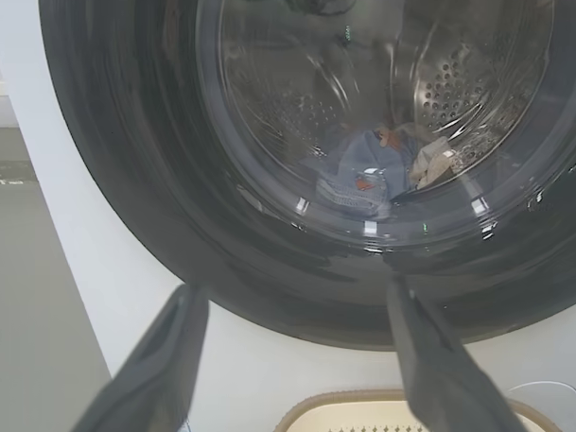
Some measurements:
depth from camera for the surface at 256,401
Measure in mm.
roughly 519 mm
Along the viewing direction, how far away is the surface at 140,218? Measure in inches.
roughly 14.2 in
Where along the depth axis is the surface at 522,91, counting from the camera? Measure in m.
roughly 0.349 m
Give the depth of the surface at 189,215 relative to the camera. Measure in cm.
roughly 36.1 cm
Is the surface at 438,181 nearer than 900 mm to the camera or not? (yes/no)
yes
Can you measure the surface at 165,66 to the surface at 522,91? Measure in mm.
roughly 269 mm
